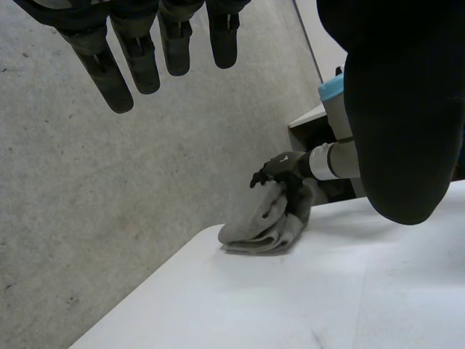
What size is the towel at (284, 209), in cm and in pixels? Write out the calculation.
True span ≈ 21.0 cm
Opposite edges: (239, 252), (309, 187)
Span in pixels = √((309 − 239)² + (252 − 187)²) = 96 px
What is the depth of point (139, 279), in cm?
72.6
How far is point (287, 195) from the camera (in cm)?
59.8
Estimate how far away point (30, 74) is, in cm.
62.7
